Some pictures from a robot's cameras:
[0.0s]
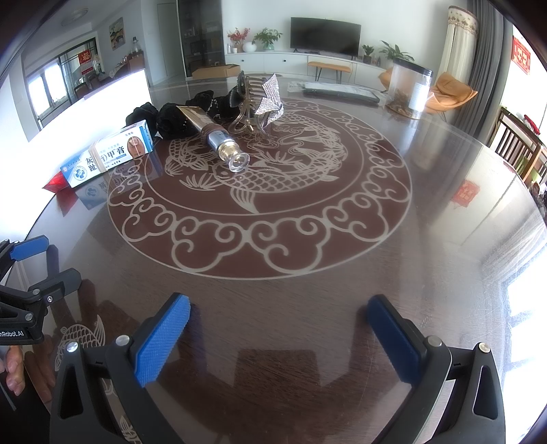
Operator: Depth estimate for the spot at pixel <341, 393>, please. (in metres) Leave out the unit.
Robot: 0.085
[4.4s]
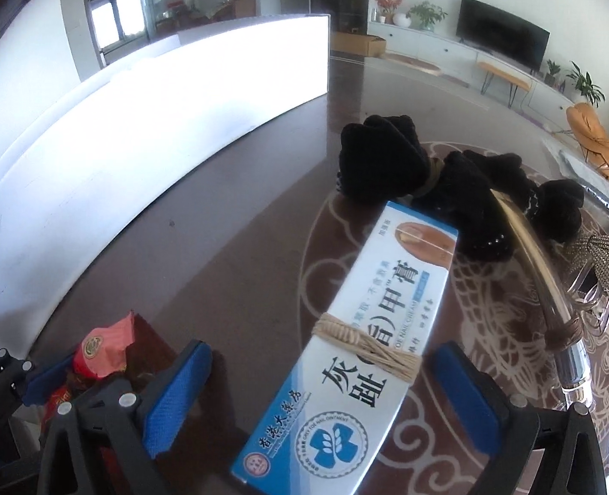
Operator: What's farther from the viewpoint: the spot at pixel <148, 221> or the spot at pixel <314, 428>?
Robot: spot at pixel <148, 221>
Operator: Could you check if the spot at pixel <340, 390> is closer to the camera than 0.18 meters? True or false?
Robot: True
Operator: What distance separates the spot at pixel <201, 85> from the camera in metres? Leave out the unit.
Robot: 0.157
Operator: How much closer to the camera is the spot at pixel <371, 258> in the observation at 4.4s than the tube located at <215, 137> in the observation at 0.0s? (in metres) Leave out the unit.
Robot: 0.069
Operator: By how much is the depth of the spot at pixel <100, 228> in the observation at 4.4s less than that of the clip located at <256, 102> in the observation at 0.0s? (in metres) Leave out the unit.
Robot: 0.036
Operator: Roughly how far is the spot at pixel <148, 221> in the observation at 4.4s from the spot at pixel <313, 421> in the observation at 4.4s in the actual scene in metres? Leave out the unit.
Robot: 0.168
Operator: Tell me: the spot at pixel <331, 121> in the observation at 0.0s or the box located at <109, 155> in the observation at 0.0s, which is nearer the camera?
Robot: box located at <109, 155> in the observation at 0.0s
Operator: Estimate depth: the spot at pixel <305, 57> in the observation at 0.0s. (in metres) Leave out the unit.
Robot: 1.912
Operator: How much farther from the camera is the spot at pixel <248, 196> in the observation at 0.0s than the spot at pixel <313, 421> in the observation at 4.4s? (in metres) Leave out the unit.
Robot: 0.095
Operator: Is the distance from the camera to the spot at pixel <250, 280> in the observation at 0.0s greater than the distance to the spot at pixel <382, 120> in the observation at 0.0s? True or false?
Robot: False
